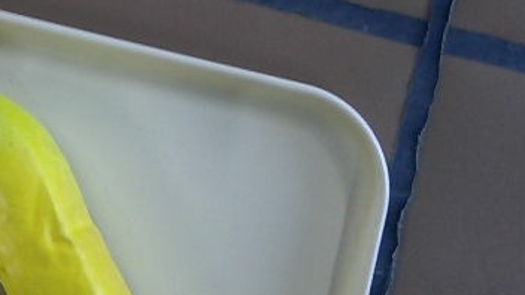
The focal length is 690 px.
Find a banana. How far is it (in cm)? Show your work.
Position in the image: (69, 294)
Edges: (0, 278), (100, 236)
Size in the image = √((100 - 0)² + (278 - 236)²) = 108 px
Real size ≈ 3.2 cm
Depth = focal length × real size / size in the image = 690 × 3.2 / 108 = 20.4 cm
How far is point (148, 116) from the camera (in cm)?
24.5
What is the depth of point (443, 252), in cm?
24.0
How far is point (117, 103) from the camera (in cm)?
24.6
